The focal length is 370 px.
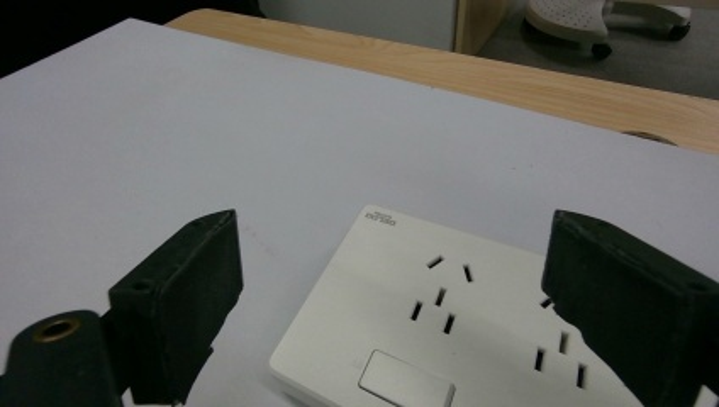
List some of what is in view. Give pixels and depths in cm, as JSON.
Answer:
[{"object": "switch", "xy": [407, 382], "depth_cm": 12.2}, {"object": "power strip", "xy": [473, 331], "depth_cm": 13.2}]

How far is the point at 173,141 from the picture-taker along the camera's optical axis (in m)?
0.271

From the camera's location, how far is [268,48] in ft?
1.327

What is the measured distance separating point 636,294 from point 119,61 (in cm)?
45.8

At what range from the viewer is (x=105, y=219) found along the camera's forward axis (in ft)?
0.734

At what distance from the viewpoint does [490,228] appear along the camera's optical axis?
0.626 feet

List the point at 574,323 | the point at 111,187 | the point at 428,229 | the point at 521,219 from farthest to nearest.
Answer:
the point at 111,187 > the point at 521,219 > the point at 428,229 > the point at 574,323

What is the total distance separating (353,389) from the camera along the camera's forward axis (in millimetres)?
123

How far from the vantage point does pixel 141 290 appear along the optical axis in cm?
6.2

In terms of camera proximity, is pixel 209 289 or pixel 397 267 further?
pixel 397 267

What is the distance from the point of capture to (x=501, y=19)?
1.672 m

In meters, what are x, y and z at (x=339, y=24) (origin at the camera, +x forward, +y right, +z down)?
(1.516, -0.078, -0.737)

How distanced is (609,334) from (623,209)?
0.145 meters

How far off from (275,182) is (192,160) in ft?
0.227

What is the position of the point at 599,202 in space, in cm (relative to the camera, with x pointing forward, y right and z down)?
(19.5, 12.8, 0.0)

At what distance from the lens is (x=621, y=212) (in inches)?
7.45

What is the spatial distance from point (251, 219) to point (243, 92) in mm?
146

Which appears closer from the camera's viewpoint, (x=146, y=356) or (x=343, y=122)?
(x=146, y=356)
